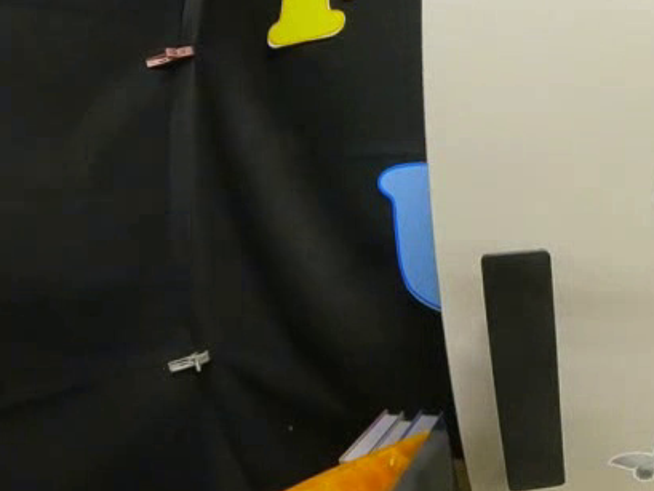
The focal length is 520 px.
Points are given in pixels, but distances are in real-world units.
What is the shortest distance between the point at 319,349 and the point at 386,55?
64.5cm

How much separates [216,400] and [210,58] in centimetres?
80.9

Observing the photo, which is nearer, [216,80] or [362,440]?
[362,440]

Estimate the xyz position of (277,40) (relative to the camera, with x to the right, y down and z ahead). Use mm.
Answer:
(-130, -444, 970)

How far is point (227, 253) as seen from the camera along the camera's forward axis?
1076 millimetres

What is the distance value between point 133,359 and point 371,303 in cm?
51.8

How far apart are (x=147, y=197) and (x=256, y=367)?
44.5cm

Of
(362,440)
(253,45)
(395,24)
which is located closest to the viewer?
(362,440)

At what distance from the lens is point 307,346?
3.466ft

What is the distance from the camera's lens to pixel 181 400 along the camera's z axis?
1.068 metres

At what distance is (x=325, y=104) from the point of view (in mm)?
946

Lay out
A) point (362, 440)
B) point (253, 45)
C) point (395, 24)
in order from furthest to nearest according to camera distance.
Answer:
point (253, 45) → point (395, 24) → point (362, 440)

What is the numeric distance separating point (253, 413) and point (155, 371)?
0.795 feet

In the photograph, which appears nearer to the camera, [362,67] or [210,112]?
[362,67]

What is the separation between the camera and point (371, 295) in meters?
0.962

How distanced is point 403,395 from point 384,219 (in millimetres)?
387

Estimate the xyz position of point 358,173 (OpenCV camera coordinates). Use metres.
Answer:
(0.054, -0.146, 0.939)

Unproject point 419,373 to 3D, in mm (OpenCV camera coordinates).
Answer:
(160, 273, 949)

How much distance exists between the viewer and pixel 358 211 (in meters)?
0.951

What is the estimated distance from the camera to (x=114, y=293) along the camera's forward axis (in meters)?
0.982

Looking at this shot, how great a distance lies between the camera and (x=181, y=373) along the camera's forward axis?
107.3 cm

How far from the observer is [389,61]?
2.870ft
